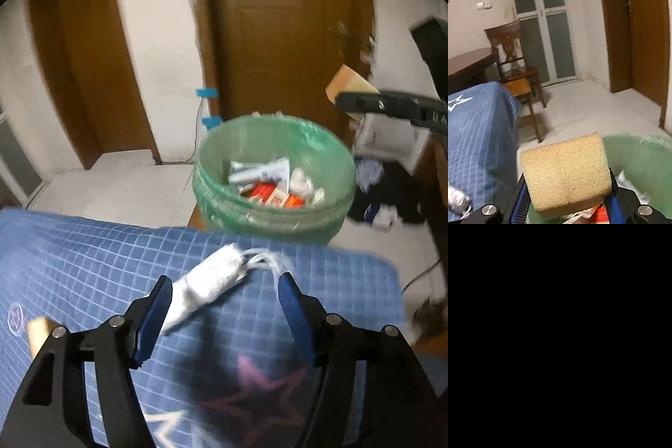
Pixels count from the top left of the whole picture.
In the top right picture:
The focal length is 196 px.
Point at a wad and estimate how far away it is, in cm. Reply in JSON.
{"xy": [450, 193], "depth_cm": 21.9}
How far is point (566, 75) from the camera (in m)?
2.505
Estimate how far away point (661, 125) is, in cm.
136.5
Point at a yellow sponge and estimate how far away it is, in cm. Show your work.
Position in the image: (564, 173)
Endpoints: (527, 187), (608, 167)
Size in pixels = √((608 − 527)² + (187 − 167)²) = 83 px
Physical size ≈ 4.1 cm
Depth = focal length × physical size ÷ size in pixels = 196 × 4.1 ÷ 83 = 9.7 cm
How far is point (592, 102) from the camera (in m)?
1.946
